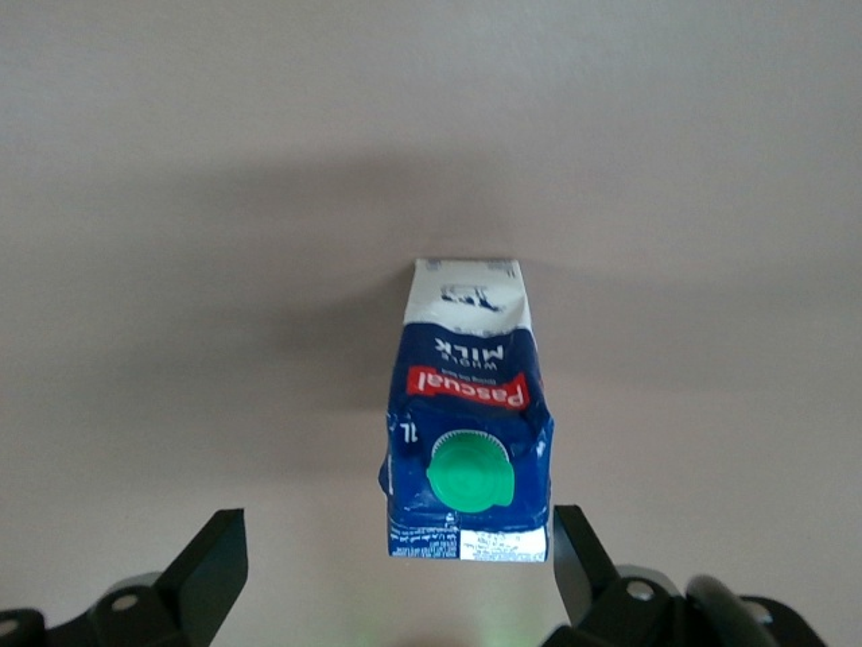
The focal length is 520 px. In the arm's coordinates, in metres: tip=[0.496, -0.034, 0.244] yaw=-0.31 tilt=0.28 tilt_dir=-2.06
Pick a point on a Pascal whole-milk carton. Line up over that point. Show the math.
Pascal whole-milk carton: pixel (465, 472)
Spot straight below the gripper: (413, 414)
Error right in the picture ≈ 0.021 m
Error up in the picture ≈ -0.017 m
Picture right, in the arm's axes = (cos(yaw), sin(yaw)) = (cos(-0.31), sin(-0.31)) = (0.952, -0.305)
Picture up, in the arm's axes = (-sin(yaw), cos(yaw)) = (0.305, 0.952)
Move = error right × picture right + error up × picture up = 0.021 × (0.952, -0.305) + (-0.017) × (0.305, 0.952) = (0.015, -0.023) m
New position = tip + move = (0.496, -0.034) + (0.015, -0.023) = (0.511, -0.057) m
Length of the move = √(0.015² + (-0.023)²) = 0.027 m
Lined up already (within 0.02 m)? 0.027 ≥ 0.02, so no
